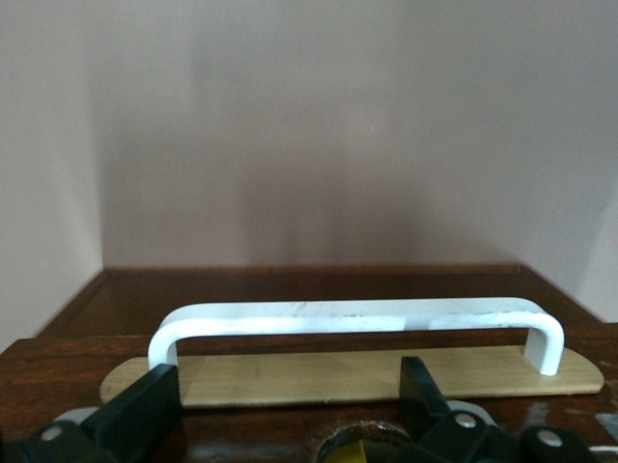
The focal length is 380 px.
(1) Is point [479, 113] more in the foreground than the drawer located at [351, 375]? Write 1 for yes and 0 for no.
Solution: 0
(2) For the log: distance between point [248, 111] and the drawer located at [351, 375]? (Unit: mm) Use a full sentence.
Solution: distance from point [248, 111] to the drawer located at [351, 375] is roughly 185 mm
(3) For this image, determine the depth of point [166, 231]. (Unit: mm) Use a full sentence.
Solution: In this image, the depth of point [166, 231] is roughly 284 mm.
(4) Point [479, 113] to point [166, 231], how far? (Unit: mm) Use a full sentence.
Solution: The direct distance between point [479, 113] and point [166, 231] works out to 247 mm.
